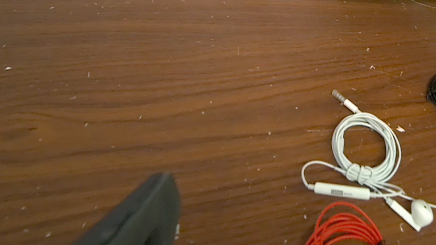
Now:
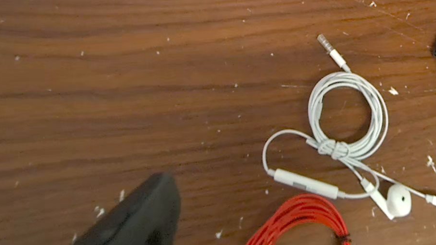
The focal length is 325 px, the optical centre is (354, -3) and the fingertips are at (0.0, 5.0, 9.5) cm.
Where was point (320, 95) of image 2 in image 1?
[341, 132]
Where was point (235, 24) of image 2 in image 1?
[264, 88]
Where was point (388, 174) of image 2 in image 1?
[409, 195]
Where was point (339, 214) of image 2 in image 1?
[373, 223]
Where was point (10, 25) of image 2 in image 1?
[81, 100]
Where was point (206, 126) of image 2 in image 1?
[247, 166]
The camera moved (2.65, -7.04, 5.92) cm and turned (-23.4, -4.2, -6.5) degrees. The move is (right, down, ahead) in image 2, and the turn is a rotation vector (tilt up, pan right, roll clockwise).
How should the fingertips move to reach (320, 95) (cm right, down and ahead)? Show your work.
Match in image 1: (341, 132)
Lens distortion: small
Corrected for the turn = (341, 132) rotated by (23.4, 4.2, 6.5) degrees = (358, -8)
Disparity in y = -8 − 95 = -103 px
Pixels from centre = -8 − (-3) = -5 px
Depth = (focal length × move down − pixels from centre × move ahead) / disparity = (325 × (-7.04) − (-5) × 5.92) / (-103) = (-2288 − (-29.6)) / (-103) = -2258.4 / (-103) = 21.9 cm
Right of the camera ≈ -2.2 cm
Down from the camera ≈ 6.2 cm
Offset = (right, down, depth) − fingertips = (-2.2, 6.2, 21.9) − (0.0, 5.0, 9.5) = (-2.2, 1.2, 12.4) cm
Would the fingertips close on that exact spot? no
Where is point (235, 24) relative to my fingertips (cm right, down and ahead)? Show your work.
Match in image 1: (264, 88)
Lens distortion: small, but non-square pixels can throw off triangulation
Depth by eye ≈ 22.9 cm
Right of the camera = (x − centre x) × depth / focal length = (235 − 354) × 22.9 / 325 = -8.4 cm
Down from the camera = (y − centre y) × depth / focal length = (24 − (-3)) × 22.9 / 325 = 1.9 cm
Offset = (right, down, depth) − fingertips = (-8.4, 1.9, 22.9) − (0.0, 5.0, 9.5) = (-8.4, -3.1, 13.4) cm
Would the fingertips close on that exact spot? no
